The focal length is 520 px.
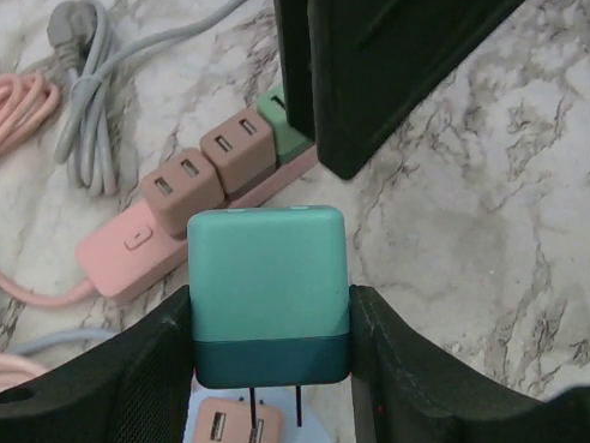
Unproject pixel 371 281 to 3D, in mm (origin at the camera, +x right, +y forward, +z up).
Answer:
(50, 344, -40)

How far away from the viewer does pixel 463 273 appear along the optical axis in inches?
13.61

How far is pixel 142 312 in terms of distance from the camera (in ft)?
1.10

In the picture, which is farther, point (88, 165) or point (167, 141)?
point (167, 141)

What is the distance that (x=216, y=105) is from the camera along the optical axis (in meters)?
0.40

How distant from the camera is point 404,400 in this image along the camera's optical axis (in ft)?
0.24

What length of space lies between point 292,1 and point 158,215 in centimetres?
15.4

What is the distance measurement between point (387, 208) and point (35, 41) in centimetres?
31.7

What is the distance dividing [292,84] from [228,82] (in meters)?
0.23

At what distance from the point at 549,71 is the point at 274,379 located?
0.39 m

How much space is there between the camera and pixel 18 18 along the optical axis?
43.8 centimetres

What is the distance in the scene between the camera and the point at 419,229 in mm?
358

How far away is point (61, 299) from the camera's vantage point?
0.33 m

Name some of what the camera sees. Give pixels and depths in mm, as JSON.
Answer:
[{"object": "teal plug", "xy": [265, 274], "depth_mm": 129}]

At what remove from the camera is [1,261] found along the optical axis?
34.9 centimetres

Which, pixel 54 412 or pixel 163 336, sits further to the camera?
pixel 163 336

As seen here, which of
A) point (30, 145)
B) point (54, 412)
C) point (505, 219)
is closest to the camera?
point (54, 412)

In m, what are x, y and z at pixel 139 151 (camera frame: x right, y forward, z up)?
(-0.114, 0.384, 0.051)
